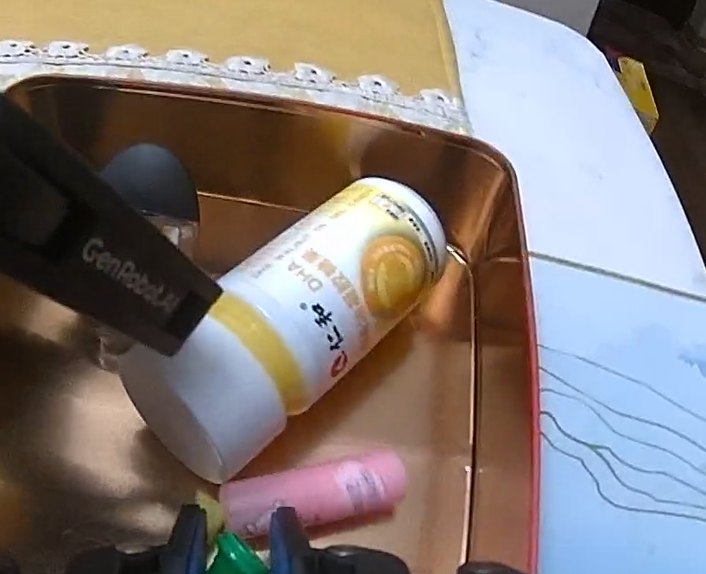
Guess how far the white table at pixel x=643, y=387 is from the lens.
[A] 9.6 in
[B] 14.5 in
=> A
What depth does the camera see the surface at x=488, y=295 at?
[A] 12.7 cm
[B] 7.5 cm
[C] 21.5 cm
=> C
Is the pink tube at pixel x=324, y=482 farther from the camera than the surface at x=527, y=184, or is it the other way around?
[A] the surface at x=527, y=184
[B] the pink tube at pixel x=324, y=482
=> A
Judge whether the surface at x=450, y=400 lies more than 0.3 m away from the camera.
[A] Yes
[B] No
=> B
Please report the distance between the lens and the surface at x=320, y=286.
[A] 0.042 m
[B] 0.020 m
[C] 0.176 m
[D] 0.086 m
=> C
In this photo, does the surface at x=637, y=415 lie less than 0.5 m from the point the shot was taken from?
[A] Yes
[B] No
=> A
